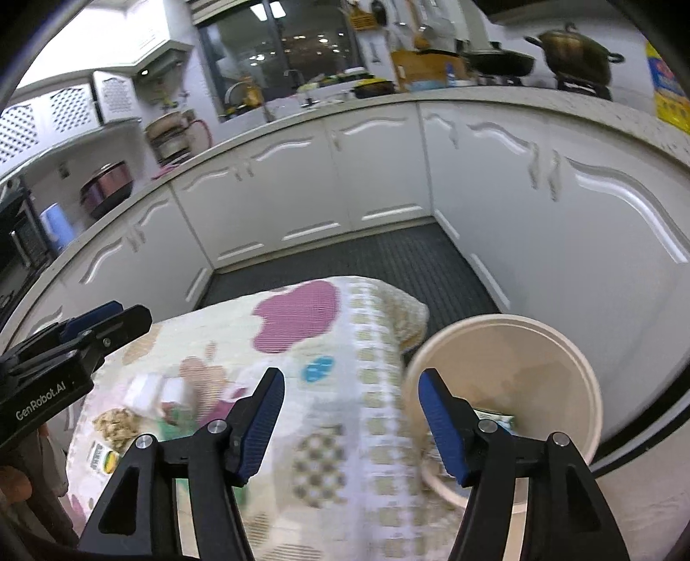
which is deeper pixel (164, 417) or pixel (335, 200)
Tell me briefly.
Pixel (335, 200) is further away.
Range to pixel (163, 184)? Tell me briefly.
43 inches from the camera.
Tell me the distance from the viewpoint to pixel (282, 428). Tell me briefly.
It's roughly 9 inches from the lens.
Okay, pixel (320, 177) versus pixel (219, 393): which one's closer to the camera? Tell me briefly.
That's pixel (219, 393).
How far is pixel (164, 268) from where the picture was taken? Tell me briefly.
Depth: 43 inches.
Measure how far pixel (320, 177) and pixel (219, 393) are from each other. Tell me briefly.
Around 48 inches.
